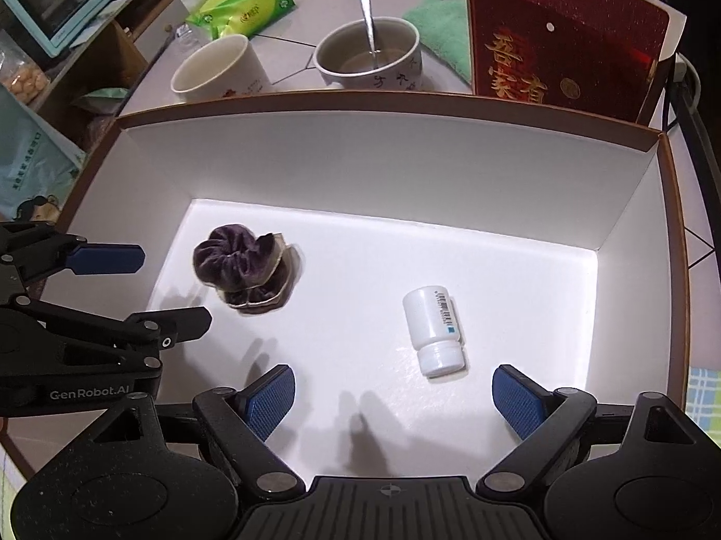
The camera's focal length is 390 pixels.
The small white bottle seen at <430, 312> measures 27 millimeters across.
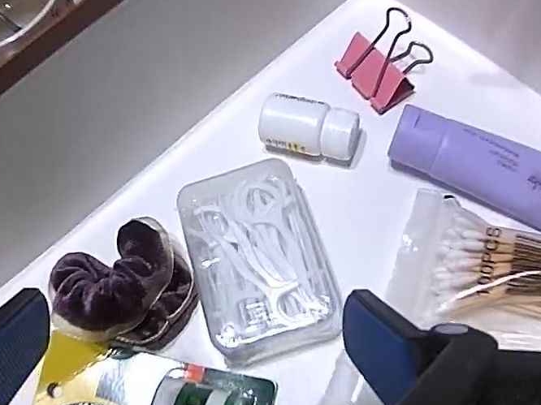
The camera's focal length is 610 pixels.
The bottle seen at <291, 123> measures 27 millimeters across.
